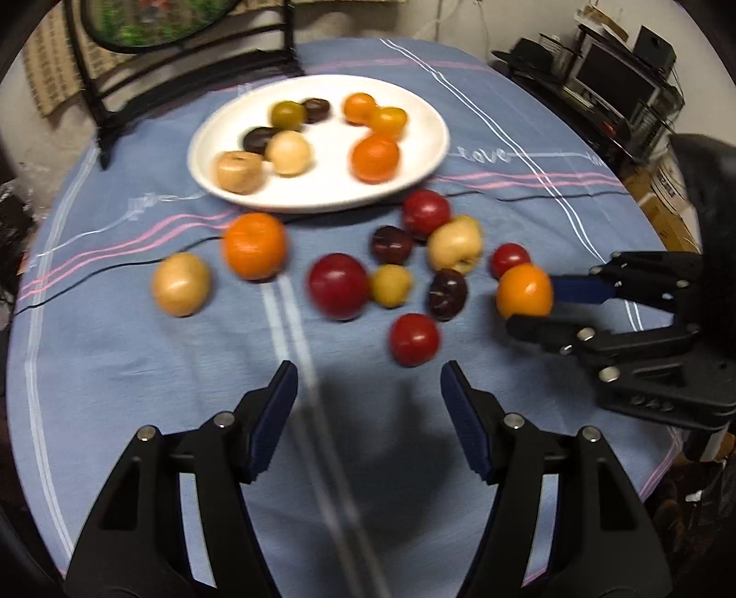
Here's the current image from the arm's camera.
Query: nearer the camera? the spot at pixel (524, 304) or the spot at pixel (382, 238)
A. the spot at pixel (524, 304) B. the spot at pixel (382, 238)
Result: A. the spot at pixel (524, 304)
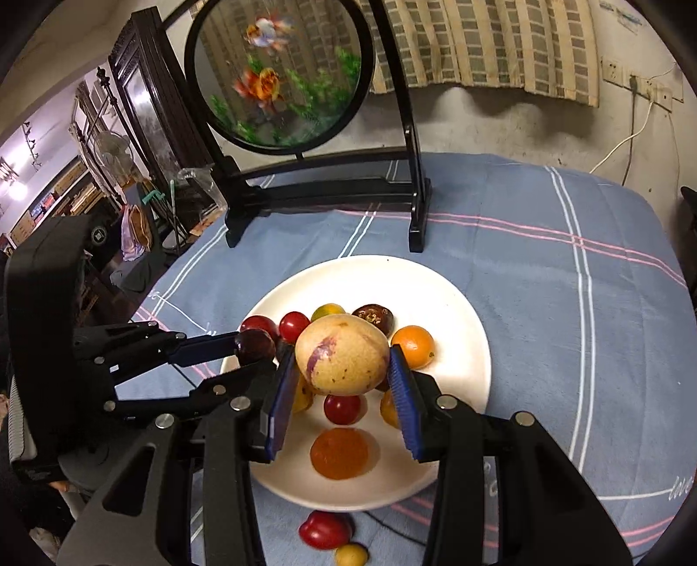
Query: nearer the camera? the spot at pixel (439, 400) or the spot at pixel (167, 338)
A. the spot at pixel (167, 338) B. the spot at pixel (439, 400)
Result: B. the spot at pixel (439, 400)
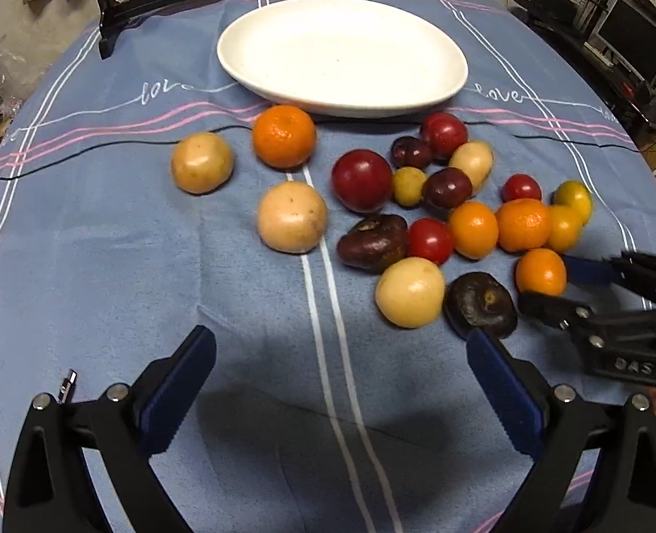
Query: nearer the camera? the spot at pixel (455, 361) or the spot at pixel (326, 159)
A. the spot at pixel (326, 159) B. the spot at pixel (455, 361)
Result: B. the spot at pixel (455, 361)
